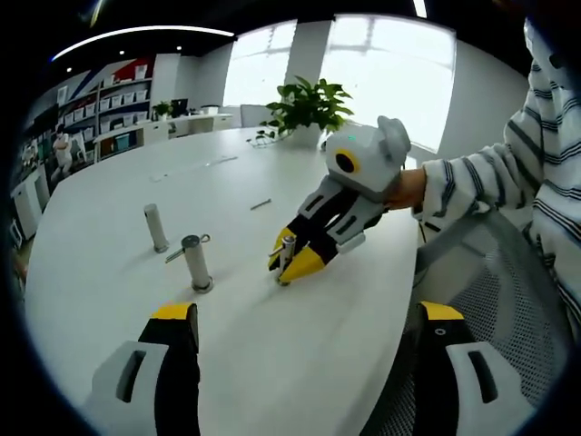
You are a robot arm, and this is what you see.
When the potted plant at column 307, row 107 and the large white table at column 264, row 355 are compared by distance to the camera, the closer is the large white table.
The nearer to the camera, of the spot at pixel column 442, row 150 and the spot at pixel column 384, row 361, is the spot at pixel column 384, row 361.
From the lens, the spot at pixel column 331, row 382 is about 12.5 centimetres away.
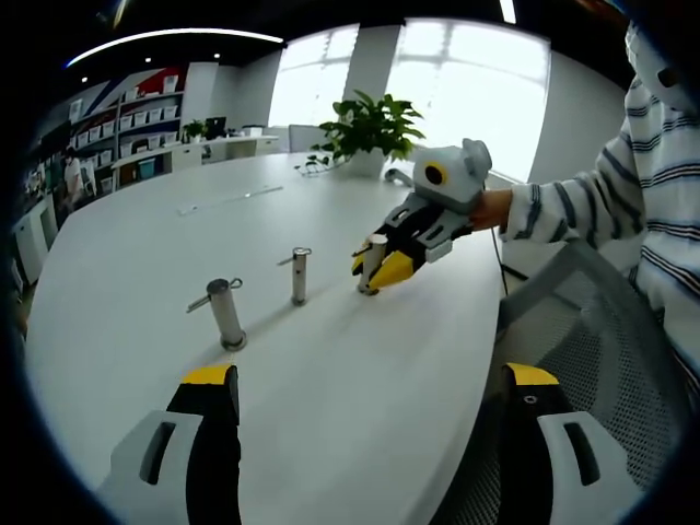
When the spot at pixel column 374, row 417 and the spot at pixel column 360, row 155 are compared by distance to the camera, the closer is the spot at pixel column 374, row 417.
The nearer to the camera, of the spot at pixel column 319, row 187 and the spot at pixel column 452, row 115, is the spot at pixel column 319, row 187.
From the lens, the spot at pixel column 423, row 350 is about 21.8 centimetres away.
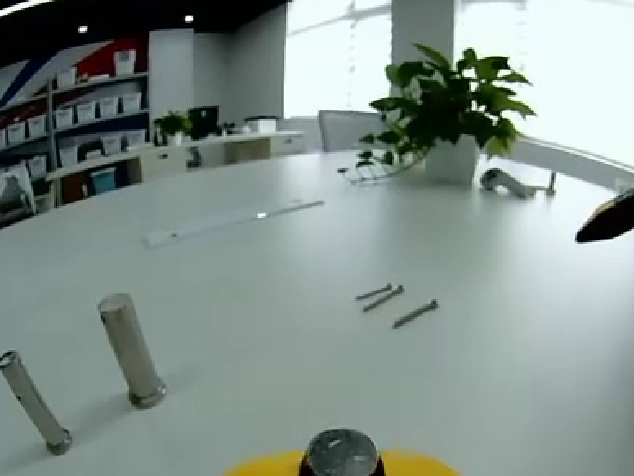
When the potted plant at column 451, row 112 and the spot at pixel column 167, row 269 are compared by distance to the camera, the closer is the spot at pixel column 167, row 269.
The nearer to the camera, of the spot at pixel column 608, row 301 and the spot at pixel column 459, row 185, is the spot at pixel column 608, row 301.
From the lens, the spot at pixel column 296, row 35 is about 389.8 centimetres away.
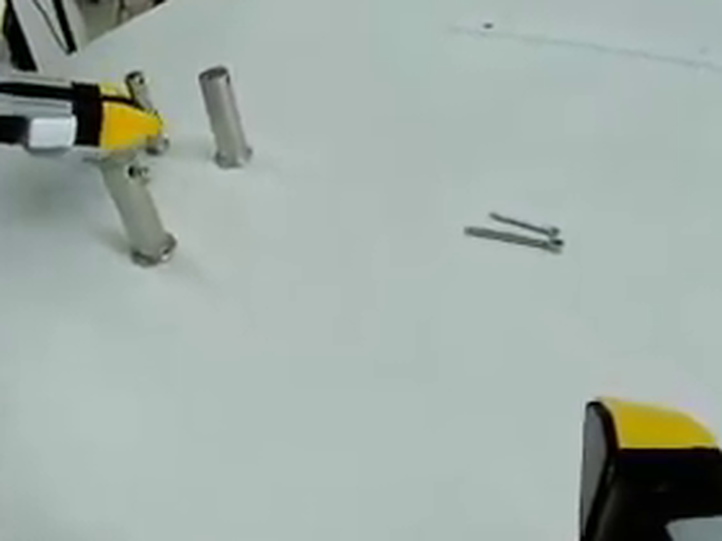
When the spot at pixel column 282, row 343 and the spot at pixel column 568, row 416 are compared by distance to the camera, the closer is the spot at pixel column 568, row 416.
The nearer to the camera, of the spot at pixel column 406, row 338 and the spot at pixel column 679, row 114, is the spot at pixel column 406, row 338.
From the lens, the spot at pixel column 491, row 483 is about 19.0 centimetres away.
